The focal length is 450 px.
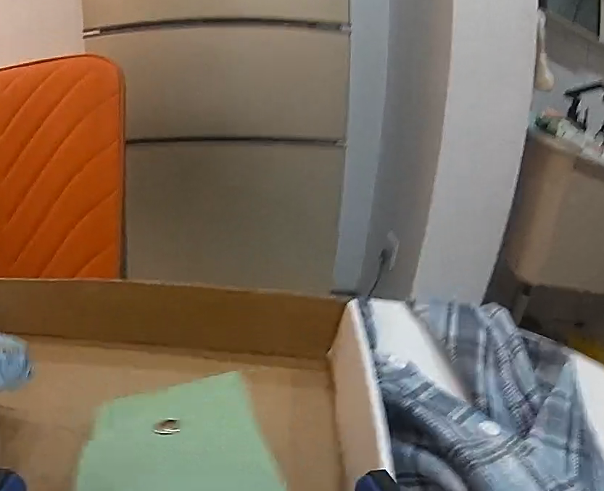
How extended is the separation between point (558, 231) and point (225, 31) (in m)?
0.97

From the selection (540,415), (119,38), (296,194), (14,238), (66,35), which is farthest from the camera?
(66,35)

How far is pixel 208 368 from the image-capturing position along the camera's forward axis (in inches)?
8.84

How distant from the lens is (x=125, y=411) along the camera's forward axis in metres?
0.16

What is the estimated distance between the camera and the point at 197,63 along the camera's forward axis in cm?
80.4

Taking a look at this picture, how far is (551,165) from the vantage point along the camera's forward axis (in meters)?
1.05

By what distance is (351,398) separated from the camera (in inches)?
7.61

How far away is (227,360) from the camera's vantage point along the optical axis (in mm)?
232

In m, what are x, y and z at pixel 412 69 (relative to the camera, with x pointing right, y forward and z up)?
(0.326, 1.152, 0.495)

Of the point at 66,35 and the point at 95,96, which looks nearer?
the point at 95,96

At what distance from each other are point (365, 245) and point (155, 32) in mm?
1049

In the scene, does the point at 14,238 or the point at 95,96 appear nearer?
the point at 95,96

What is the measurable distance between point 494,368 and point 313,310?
0.12m

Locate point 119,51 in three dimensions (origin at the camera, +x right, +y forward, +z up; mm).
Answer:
(-325, 770, 400)

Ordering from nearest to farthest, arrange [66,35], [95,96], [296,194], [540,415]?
[540,415] < [95,96] < [296,194] < [66,35]

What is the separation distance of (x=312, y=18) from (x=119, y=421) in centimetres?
83.0

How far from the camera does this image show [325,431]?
199 millimetres

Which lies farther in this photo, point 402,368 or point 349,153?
point 349,153

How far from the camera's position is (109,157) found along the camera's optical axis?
429mm

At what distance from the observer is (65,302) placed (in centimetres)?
22.3

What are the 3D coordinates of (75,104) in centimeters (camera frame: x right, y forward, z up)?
(-23.2, 42.7, 16.6)

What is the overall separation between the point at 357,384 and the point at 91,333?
0.15 m

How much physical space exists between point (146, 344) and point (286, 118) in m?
0.72
